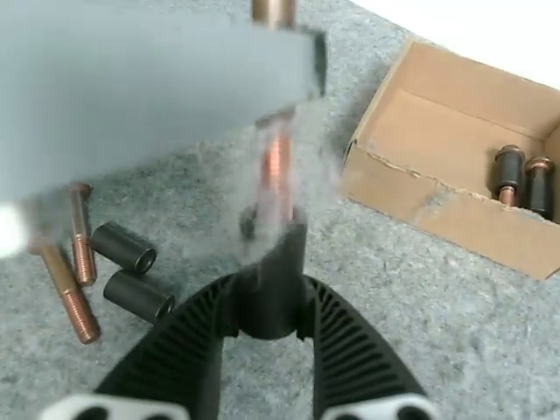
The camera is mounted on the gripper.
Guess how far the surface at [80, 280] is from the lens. approx. 220 mm
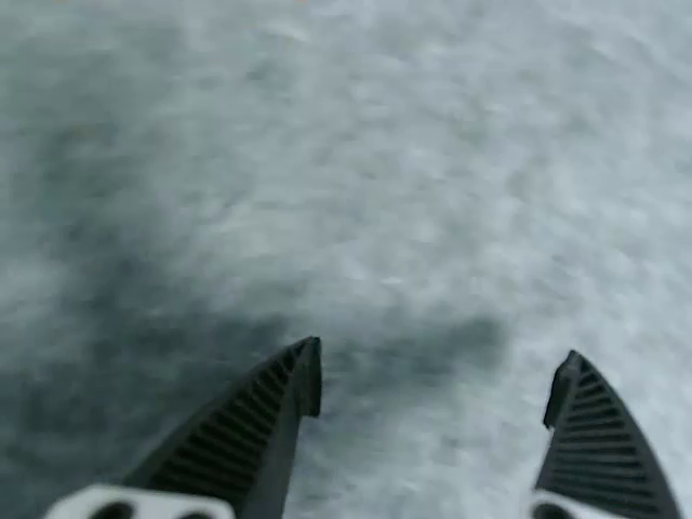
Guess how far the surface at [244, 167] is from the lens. approx. 143 mm
